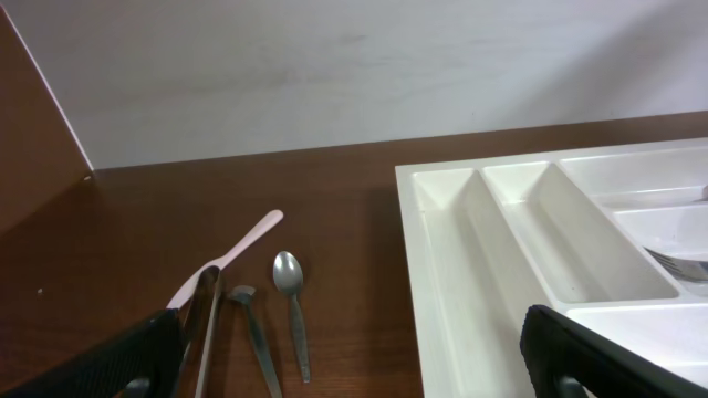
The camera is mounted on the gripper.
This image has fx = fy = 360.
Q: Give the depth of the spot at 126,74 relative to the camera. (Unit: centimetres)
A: Around 57.8 centimetres
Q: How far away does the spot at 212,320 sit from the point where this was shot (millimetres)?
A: Around 319 millimetres
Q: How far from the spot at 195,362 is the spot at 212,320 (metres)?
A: Around 0.040 metres
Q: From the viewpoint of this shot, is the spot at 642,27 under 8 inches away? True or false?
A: False
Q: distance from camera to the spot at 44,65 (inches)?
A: Around 22.8 inches
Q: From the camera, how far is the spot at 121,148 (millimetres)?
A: Around 647 millimetres
